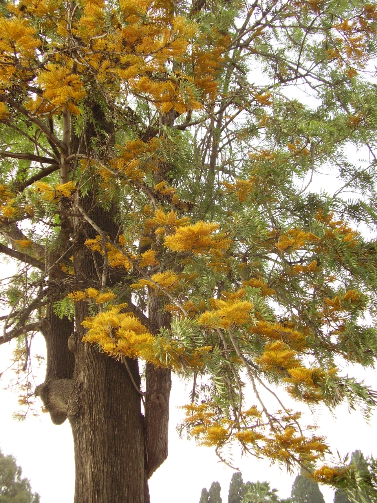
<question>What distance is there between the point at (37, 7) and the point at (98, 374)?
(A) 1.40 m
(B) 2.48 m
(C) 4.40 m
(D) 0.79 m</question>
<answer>(B)</answer>
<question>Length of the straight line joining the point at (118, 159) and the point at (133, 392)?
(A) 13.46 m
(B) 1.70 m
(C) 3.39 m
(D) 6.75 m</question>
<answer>(B)</answer>
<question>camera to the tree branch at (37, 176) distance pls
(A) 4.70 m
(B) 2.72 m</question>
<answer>(A)</answer>
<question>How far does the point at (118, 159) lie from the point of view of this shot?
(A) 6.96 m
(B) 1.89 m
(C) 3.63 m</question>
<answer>(C)</answer>
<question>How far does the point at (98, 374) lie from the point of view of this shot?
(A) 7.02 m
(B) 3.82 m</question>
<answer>(B)</answer>
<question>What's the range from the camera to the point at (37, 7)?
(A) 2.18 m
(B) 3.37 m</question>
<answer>(B)</answer>
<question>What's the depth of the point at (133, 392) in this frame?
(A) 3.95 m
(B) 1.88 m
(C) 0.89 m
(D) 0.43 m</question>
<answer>(A)</answer>
